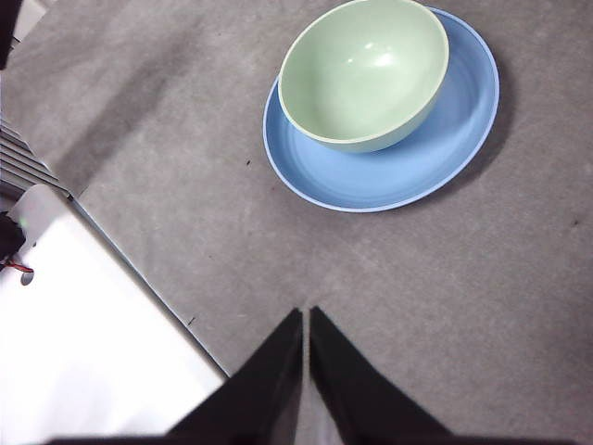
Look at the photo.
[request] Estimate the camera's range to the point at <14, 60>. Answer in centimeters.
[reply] 63.0 centimeters
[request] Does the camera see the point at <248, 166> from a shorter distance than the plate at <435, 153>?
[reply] Nope
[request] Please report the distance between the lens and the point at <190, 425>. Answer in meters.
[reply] 0.069 meters
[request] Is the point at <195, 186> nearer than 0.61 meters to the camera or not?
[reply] Yep
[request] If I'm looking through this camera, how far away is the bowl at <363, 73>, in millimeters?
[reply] 388 millimeters
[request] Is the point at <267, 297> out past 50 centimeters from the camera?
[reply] Nope
